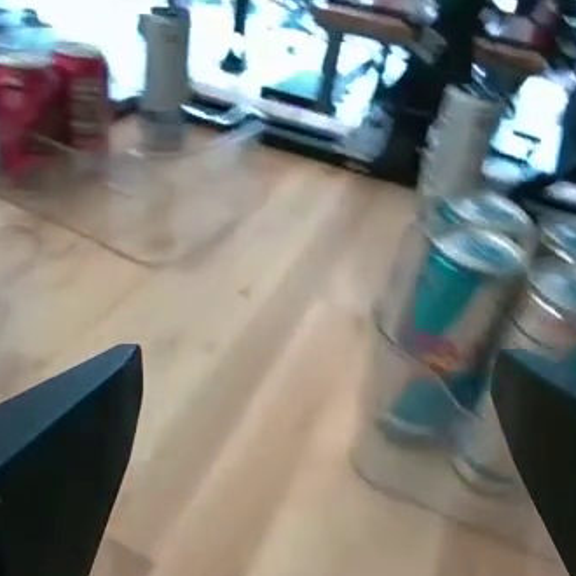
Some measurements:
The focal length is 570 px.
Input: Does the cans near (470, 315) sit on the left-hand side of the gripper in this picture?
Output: No
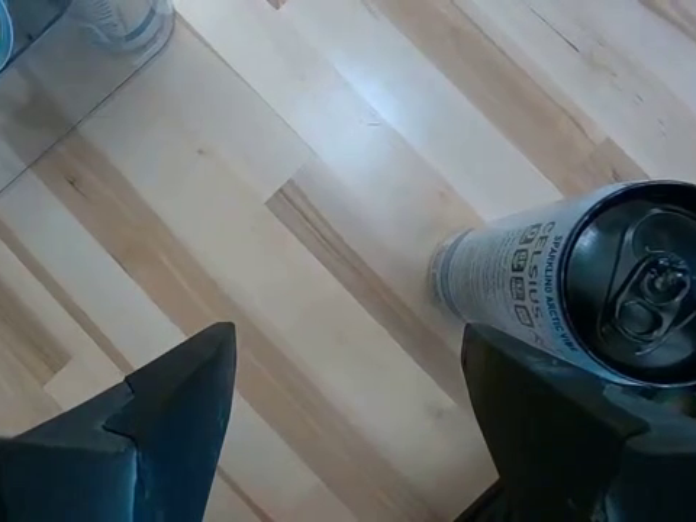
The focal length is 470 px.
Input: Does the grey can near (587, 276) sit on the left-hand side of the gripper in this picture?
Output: No
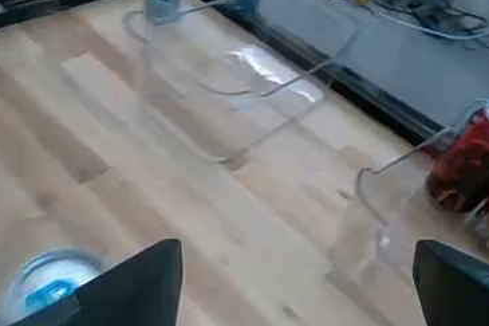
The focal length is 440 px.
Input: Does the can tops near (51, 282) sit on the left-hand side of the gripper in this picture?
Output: Yes
